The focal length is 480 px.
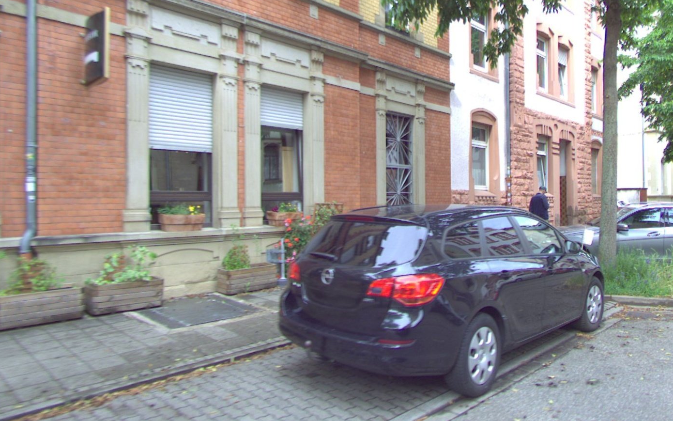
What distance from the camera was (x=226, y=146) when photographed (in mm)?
7830

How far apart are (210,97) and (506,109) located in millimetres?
9985

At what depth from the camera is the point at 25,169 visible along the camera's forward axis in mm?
6085

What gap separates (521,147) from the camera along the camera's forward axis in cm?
1480

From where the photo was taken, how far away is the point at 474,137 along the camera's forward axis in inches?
569

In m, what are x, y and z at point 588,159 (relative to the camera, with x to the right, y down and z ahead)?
(9.99, -1.96, 18.64)

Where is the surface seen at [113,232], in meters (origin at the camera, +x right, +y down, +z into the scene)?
(-3.03, 0.28, 6.68)

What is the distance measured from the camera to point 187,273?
742cm

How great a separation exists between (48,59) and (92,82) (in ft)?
1.74

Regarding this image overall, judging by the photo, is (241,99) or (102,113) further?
(241,99)

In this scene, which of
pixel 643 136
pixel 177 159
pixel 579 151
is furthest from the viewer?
pixel 643 136

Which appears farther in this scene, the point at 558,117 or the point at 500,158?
the point at 558,117

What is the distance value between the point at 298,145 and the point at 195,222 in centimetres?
275

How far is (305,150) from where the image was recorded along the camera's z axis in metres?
9.15

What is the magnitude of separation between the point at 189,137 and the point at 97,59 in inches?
78.9

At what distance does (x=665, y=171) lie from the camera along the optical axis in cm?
2846

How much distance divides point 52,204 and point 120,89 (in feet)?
5.66

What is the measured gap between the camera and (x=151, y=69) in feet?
23.7

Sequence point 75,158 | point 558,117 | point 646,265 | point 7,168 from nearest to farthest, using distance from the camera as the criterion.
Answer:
1. point 7,168
2. point 75,158
3. point 646,265
4. point 558,117

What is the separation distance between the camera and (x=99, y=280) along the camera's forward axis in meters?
6.45

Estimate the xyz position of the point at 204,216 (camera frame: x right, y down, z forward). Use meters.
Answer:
(-2.02, 0.08, 7.46)

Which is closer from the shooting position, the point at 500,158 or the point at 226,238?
the point at 226,238

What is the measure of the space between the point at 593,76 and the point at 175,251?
1995 cm
